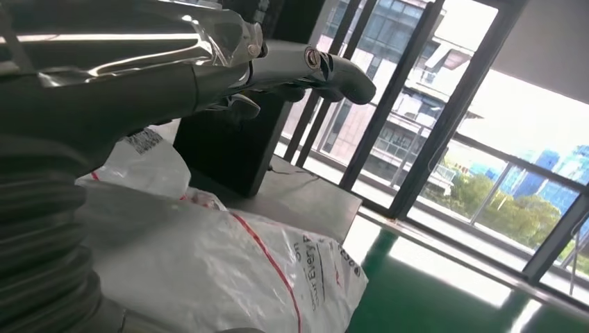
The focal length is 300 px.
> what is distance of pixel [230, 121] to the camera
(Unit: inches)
15.4
